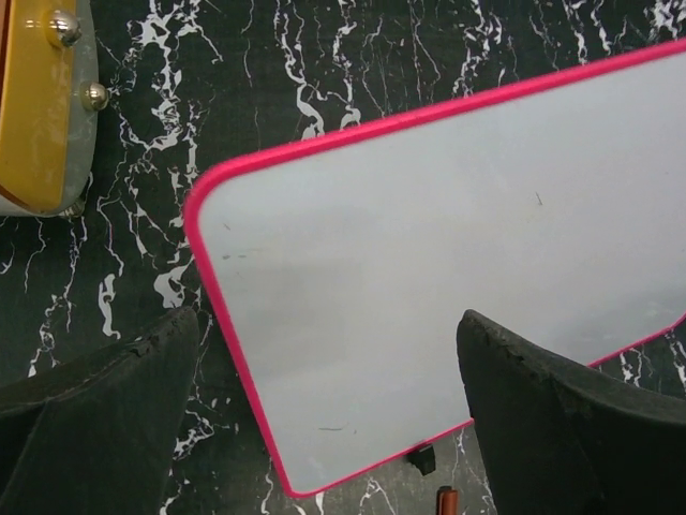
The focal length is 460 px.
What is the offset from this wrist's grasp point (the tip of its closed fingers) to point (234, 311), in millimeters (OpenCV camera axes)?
(-45, 6, 66)

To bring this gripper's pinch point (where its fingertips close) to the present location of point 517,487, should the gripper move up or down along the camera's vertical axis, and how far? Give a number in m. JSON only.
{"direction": "down", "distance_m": 0.030}

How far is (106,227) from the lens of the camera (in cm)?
40.2

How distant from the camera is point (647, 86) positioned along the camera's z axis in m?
0.238

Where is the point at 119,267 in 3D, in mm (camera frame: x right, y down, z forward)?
(-194, 9, 397)

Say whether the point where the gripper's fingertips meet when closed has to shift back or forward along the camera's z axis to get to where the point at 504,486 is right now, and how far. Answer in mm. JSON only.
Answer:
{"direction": "back", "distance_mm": 41}

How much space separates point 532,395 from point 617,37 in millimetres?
630

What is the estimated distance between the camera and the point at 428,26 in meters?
0.514

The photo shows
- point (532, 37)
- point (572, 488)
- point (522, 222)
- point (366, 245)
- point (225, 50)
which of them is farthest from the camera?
point (532, 37)

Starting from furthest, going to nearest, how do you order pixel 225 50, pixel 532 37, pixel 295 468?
pixel 532 37
pixel 225 50
pixel 295 468

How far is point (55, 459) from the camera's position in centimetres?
7.2

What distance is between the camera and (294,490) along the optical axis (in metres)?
0.350

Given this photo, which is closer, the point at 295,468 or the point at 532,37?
the point at 295,468

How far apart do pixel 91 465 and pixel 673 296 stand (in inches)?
18.74

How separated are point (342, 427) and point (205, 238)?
0.626 feet

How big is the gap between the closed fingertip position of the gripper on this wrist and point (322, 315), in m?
0.093

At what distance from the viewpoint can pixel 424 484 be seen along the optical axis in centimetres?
40.9

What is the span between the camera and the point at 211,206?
17.8cm

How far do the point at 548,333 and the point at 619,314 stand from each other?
0.272 feet

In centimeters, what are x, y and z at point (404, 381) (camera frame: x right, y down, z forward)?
(4.2, 8.4, 31.5)

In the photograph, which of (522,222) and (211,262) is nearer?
(211,262)

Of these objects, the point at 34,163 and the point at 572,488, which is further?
the point at 34,163

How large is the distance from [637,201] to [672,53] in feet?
0.317

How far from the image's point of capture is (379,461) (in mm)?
377

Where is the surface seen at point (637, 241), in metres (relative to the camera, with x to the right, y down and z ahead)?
(0.208, -0.011, 0.329)

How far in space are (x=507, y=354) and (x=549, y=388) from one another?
19mm

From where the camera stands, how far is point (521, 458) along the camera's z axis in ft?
0.317
